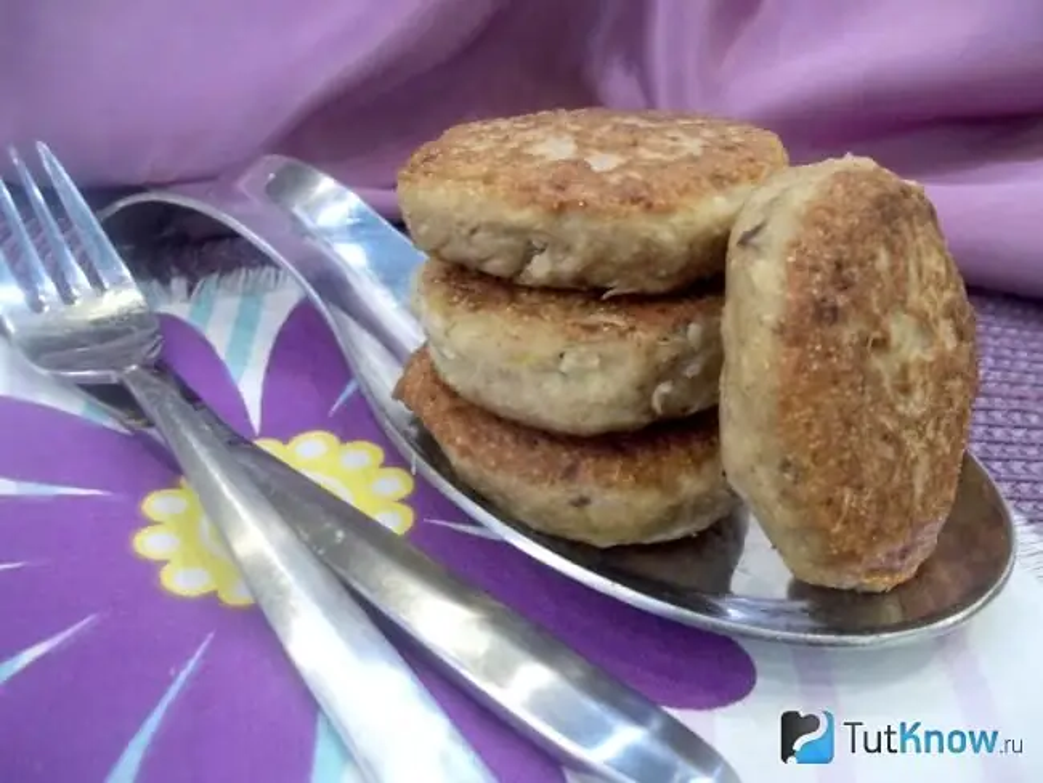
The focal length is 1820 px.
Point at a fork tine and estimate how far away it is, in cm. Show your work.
Position in the image: (52, 233)
Endpoints: (12, 148), (82, 296)
Span in pixels = sqrt((82 - 12)^2 + (296 - 148)^2) = 164 px
Actual span: about 3.3 cm
Depth = focal length * actual span / span in pixels = 1820 * 3.3 / 164 = 36.6 cm
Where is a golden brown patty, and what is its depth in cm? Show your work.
Position in the image: (846, 373)
Endpoints: (833, 161), (856, 588)
Span in pixels = sqrt((856 - 833)^2 + (588 - 161)^2) = 428 px
Actual span: about 6.3 cm
Depth = focal length * actual span / span in pixels = 1820 * 6.3 / 428 = 26.8 cm
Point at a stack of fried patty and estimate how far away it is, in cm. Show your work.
Position in the image: (580, 312)
Endpoints: (580, 539), (583, 109)
Span in pixels = sqrt((583 - 580)^2 + (539 - 109)^2) = 430 px
Actual span: about 6.8 cm
Depth = focal length * actual span / span in pixels = 1820 * 6.8 / 430 = 28.8 cm
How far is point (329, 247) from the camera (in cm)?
37.8
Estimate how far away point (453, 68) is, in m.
0.456
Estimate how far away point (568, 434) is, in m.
0.291
